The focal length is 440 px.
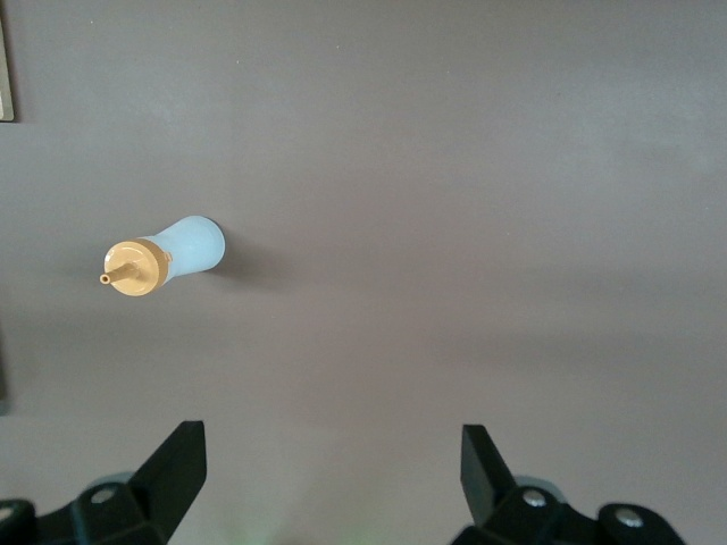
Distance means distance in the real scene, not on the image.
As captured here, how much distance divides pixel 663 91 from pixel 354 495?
66.4 centimetres

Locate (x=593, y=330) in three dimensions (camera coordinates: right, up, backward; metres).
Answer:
(0.298, -0.074, -0.573)

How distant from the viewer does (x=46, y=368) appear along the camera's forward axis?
24.28 inches

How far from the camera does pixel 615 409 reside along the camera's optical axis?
0.598m

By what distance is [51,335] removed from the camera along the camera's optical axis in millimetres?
604

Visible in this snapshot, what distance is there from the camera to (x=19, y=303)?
59.5cm

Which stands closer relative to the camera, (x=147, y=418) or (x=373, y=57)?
(x=373, y=57)

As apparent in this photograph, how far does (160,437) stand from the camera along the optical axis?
2.084 feet

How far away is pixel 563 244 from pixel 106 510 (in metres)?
0.552

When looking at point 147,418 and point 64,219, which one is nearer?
point 64,219

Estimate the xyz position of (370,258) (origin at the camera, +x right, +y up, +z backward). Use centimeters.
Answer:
(0.6, 2.0, -56.3)

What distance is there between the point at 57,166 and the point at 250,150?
0.821 feet

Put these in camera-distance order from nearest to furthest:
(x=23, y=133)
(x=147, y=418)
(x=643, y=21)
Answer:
(x=643, y=21) < (x=23, y=133) < (x=147, y=418)

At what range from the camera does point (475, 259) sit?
0.558 metres

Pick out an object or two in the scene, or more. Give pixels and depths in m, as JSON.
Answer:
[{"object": "sauce bottle", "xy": [172, 256], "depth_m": 0.433}]

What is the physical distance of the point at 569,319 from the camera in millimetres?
571

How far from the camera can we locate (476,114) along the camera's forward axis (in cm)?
51.8

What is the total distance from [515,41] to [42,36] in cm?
55.5
